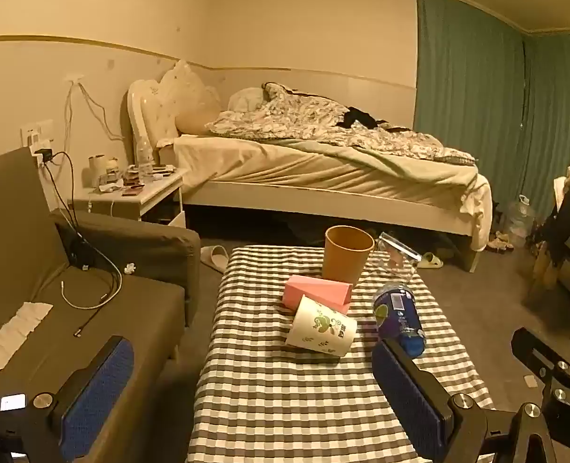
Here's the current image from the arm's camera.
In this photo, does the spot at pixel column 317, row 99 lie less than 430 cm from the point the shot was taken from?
Yes
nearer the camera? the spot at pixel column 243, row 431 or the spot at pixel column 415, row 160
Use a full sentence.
The nearer to the camera, of the spot at pixel column 243, row 431 and the spot at pixel column 415, row 160, is the spot at pixel column 243, row 431.
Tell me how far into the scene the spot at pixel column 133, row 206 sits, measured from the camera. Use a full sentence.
The distance between the lens and the spot at pixel column 133, row 206 is 97.7 cm.
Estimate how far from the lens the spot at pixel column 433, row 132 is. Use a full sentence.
Along the camera's viewing axis, the spot at pixel column 433, row 132 is 269.3 cm out.
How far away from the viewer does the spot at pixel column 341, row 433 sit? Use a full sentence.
The distance between the lens and the spot at pixel column 341, row 433 is 26.1 cm.
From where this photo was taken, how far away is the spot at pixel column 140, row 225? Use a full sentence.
From where the picture was taken, the spot at pixel column 140, row 225 is about 82.4 cm away.
